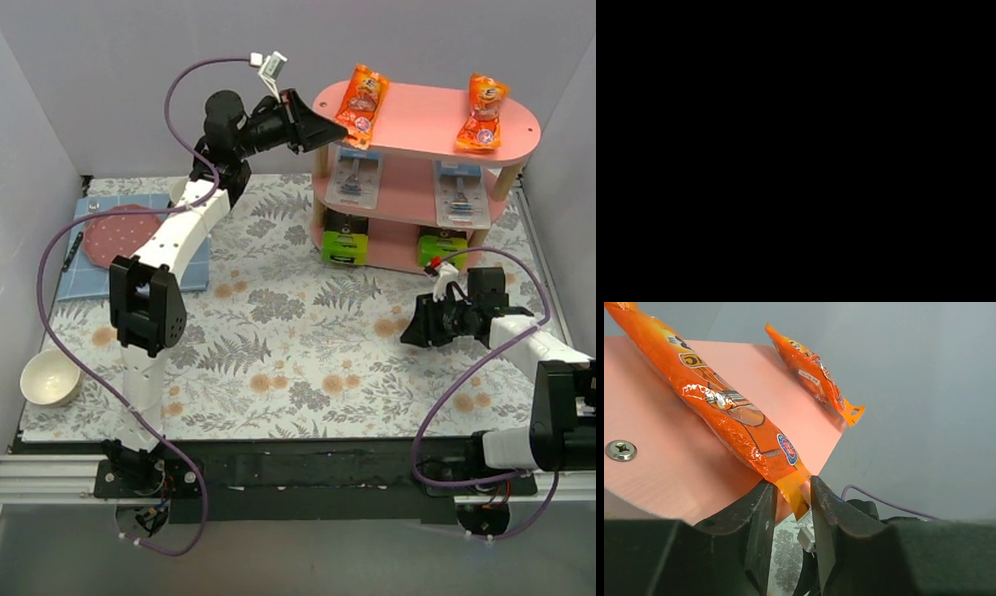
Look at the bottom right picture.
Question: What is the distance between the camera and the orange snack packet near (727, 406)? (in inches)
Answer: around 5.7 in

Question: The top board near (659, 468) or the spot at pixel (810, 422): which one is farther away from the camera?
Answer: the spot at pixel (810, 422)

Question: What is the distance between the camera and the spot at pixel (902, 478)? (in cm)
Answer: around 72.2 cm

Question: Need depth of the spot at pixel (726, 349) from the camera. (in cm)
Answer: around 27.3 cm

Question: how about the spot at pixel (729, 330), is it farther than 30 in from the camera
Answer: no

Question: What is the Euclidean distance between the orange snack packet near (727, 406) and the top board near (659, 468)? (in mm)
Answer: around 51 mm

